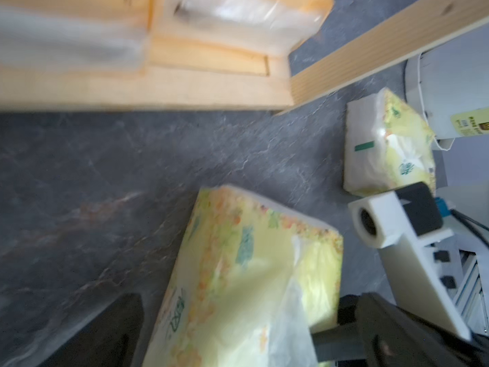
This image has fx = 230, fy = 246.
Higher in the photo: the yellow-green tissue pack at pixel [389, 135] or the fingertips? The yellow-green tissue pack at pixel [389, 135]
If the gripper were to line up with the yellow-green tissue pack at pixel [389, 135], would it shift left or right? Right
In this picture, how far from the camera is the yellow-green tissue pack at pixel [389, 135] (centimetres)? 21.3 centimeters
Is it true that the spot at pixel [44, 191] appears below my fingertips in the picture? No
